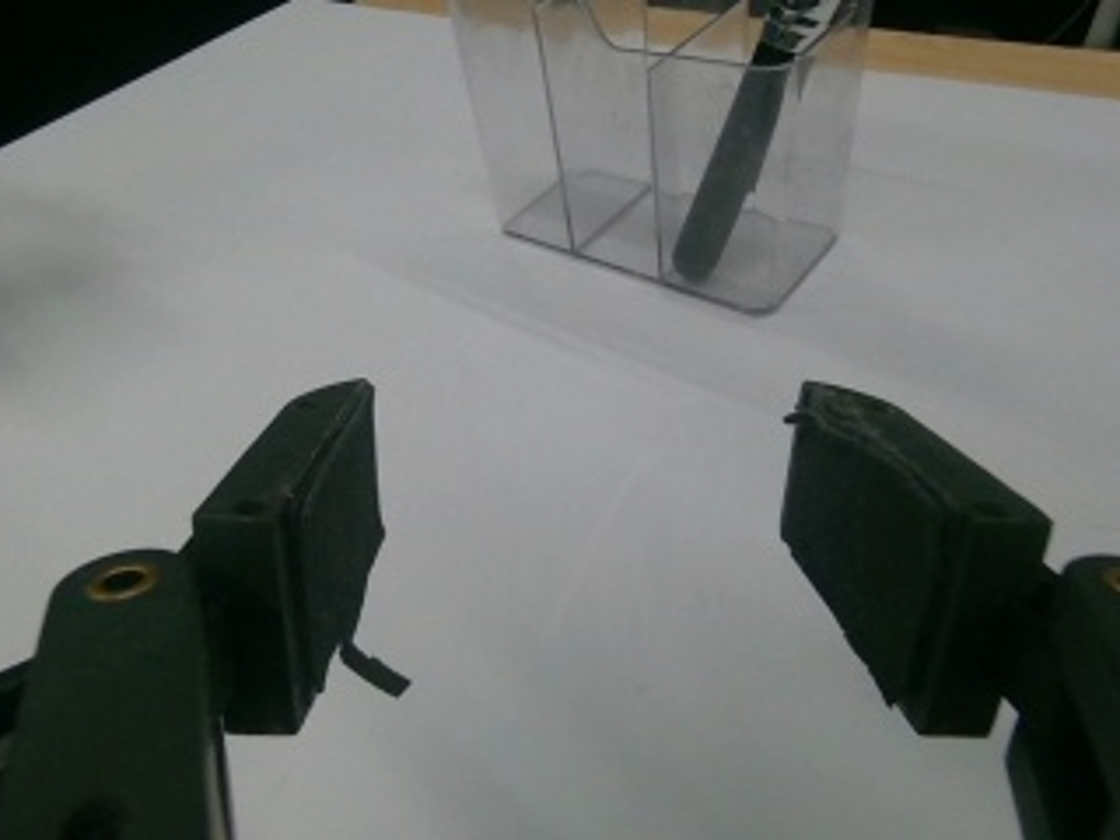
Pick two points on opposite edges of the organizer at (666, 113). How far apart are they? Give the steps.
True size ≈ 13.2 cm
Edges: (484, 155), (848, 155)
Size in pixels = 848 - 484 = 364 px
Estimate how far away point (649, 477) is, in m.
0.224
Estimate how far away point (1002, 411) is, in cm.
21.8
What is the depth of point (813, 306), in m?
0.261
